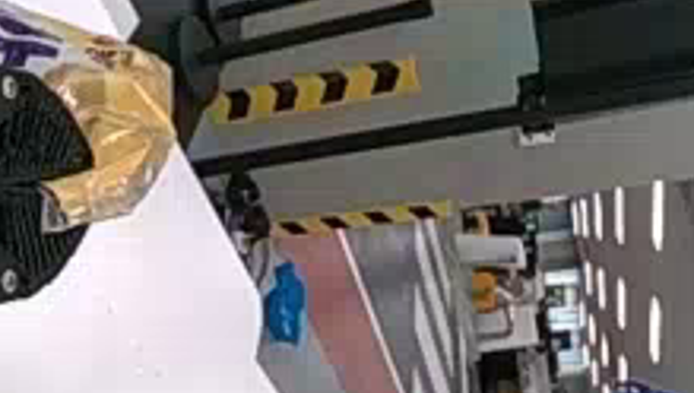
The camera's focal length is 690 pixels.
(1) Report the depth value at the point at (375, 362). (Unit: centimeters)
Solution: Around 475.0 cm
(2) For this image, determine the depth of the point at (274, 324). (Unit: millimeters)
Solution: Around 2865 mm
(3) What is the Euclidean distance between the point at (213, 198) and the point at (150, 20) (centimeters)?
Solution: Around 66.9 cm
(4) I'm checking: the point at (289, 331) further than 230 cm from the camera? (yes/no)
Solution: Yes
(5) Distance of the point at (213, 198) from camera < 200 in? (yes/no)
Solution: Yes
